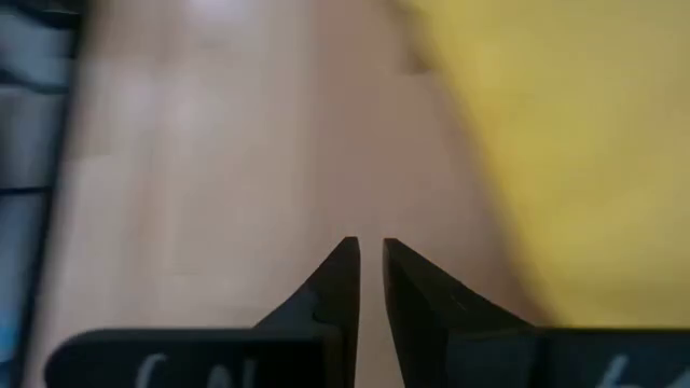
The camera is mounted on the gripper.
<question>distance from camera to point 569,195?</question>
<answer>About 0.113 metres.</answer>
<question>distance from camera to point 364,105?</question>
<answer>About 0.150 metres.</answer>
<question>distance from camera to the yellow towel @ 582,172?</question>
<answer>About 0.112 metres.</answer>
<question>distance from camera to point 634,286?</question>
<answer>About 0.102 metres.</answer>
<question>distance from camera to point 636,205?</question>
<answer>About 0.105 metres.</answer>
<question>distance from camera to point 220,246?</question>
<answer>About 0.171 metres.</answer>
